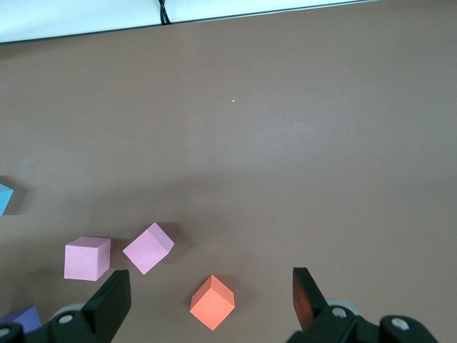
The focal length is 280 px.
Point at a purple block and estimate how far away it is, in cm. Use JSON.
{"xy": [27, 317], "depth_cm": 54.5}
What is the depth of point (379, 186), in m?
0.556
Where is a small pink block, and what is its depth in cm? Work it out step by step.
Pixel: (88, 253)
Edge pixels: (65, 257), (109, 259)
Apparent size = √((109 − 65)² + (259 − 257)²) = 44 px
Physical size ≈ 7.9 cm
Depth = focal length × physical size / apparent size = 280 × 7.9 / 44 = 50.3 cm
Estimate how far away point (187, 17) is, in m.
0.539
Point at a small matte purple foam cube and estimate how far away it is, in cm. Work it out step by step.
Pixel: (153, 244)
Edge pixels: (139, 236), (160, 260)
Apparent size = √((160 − 139)² + (260 − 236)²) = 32 px
Physical size ≈ 5.7 cm
Depth = focal length × physical size / apparent size = 280 × 5.7 / 32 = 49.9 cm
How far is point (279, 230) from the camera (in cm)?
56.1
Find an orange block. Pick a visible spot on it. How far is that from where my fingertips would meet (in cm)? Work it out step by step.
Where the fingertips would meet: at (211, 273), depth ≈ 16.4 cm
Orange block: at (213, 301), depth ≈ 50.8 cm
Ahead = object depth − fingertip depth = 50.8 − 16.4 = 34.4 cm
Right of the fingertips ≈ -2.1 cm
Down from the fingertips ≈ 17.9 cm
Total distance = √(ahead² + right² + down²) = √(34.4² + (-2.1)² + 17.9²) = 38.8 cm
